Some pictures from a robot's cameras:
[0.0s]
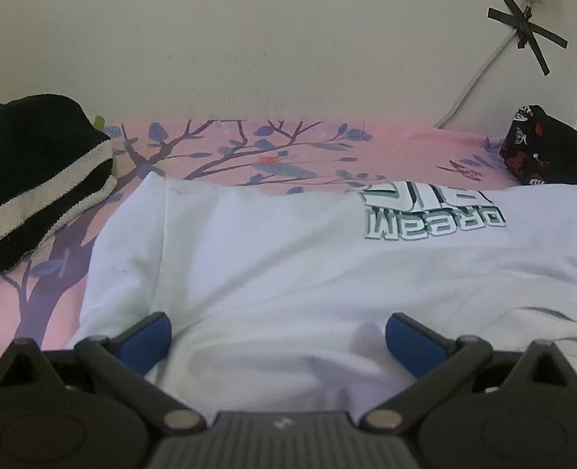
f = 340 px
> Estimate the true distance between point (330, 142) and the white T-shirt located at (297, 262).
Approx. 306 mm
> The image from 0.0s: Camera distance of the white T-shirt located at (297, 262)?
Approx. 166 mm
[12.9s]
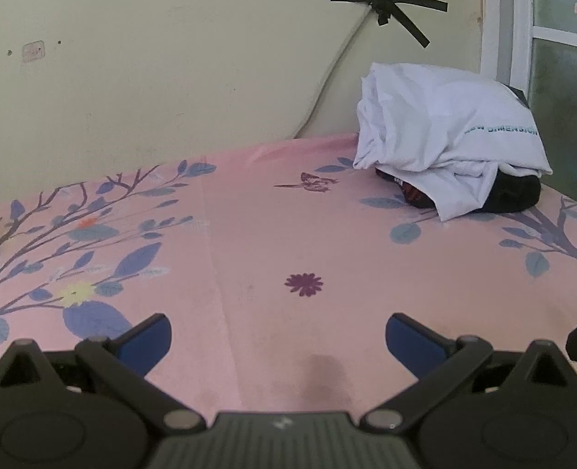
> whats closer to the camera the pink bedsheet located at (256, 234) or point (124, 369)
Point (124, 369)
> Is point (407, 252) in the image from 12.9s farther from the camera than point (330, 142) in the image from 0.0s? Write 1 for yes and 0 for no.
0
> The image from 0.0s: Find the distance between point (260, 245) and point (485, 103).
Approx. 530 mm
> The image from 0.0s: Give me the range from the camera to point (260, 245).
Approx. 161 mm
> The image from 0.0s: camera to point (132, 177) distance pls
Approx. 292 mm
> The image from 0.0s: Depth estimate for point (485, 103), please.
Approx. 483 mm
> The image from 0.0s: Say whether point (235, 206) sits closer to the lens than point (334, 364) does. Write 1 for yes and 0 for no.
0
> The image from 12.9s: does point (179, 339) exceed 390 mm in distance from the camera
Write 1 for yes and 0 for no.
0
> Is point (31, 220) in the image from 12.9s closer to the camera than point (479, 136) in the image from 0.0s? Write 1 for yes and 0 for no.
1
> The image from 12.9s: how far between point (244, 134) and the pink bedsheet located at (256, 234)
Approx. 224 mm
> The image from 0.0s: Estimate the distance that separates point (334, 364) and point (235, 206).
Approx. 89 mm
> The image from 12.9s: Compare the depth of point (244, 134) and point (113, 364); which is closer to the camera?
Point (113, 364)
